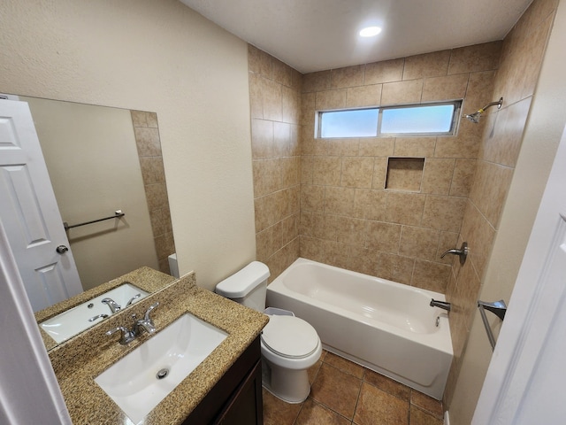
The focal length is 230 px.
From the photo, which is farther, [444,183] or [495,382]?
[444,183]

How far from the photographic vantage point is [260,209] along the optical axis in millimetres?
1986

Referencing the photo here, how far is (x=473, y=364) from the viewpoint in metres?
1.16

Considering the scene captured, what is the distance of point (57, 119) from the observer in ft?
2.74

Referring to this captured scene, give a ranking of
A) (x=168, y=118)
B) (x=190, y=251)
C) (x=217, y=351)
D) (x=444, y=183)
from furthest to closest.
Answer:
1. (x=444, y=183)
2. (x=190, y=251)
3. (x=168, y=118)
4. (x=217, y=351)

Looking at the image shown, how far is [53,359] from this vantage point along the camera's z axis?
0.85m

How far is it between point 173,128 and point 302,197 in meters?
1.64

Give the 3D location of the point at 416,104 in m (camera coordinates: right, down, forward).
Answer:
(1.11, -0.91, 1.94)

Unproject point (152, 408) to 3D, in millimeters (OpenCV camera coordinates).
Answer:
(-469, 705, 835)

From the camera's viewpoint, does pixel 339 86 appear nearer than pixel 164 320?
No

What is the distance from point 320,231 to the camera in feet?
8.58

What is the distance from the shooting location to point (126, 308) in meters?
1.08

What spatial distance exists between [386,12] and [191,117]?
1208mm

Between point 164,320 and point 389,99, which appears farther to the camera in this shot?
point 389,99

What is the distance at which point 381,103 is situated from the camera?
6.61 feet

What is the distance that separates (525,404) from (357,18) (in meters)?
1.72

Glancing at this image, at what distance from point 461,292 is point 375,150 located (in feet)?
4.23

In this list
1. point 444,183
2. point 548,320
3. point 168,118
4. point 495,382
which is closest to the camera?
point 548,320

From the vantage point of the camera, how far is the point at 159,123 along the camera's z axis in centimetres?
114

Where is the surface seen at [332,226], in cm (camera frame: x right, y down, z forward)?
(53, 15, 253)

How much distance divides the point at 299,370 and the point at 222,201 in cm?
122

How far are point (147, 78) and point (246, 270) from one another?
135 centimetres

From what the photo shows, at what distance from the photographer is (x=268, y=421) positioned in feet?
5.00
